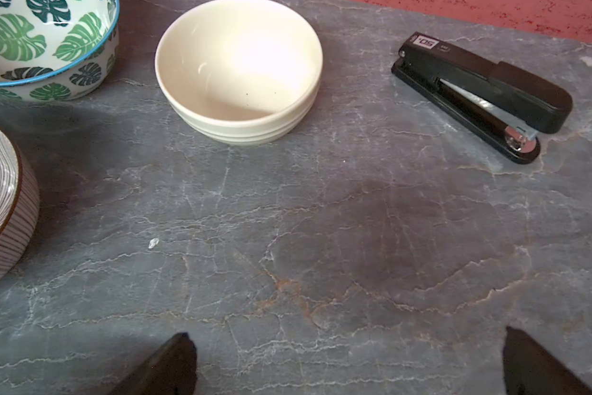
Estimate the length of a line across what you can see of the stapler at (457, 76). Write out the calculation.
Physical span ≈ 14.1 cm
Opposite edges: (404, 43), (551, 133)
Apparent span = √((551 − 404)² + (133 − 43)²) = 172 px
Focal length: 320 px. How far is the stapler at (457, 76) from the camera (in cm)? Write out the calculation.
Distance = focal length × physical span / apparent span = 320 × 14.1 / 172 = 26.2 cm
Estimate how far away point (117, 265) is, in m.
0.21
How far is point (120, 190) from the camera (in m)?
0.24
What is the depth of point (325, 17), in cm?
34.5
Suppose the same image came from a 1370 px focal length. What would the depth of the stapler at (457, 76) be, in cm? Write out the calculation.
Distance = focal length × physical span / apparent span = 1370 × 14.1 / 172 = 112.3 cm
